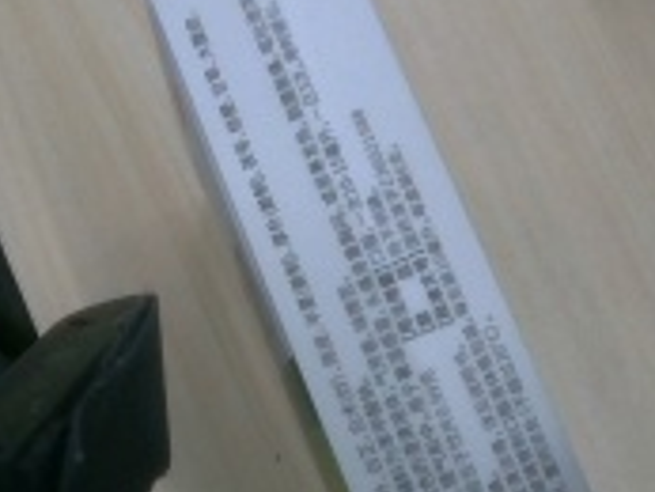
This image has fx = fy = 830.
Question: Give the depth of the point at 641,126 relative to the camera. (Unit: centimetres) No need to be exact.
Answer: 21 centimetres

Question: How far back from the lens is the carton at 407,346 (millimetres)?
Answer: 96 millimetres

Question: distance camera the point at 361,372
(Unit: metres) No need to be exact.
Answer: 0.10 metres

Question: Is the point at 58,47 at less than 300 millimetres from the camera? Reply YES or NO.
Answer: YES

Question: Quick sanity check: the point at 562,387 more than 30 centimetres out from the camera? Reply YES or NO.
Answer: NO

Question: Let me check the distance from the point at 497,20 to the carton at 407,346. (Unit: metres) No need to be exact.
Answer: 0.14 metres

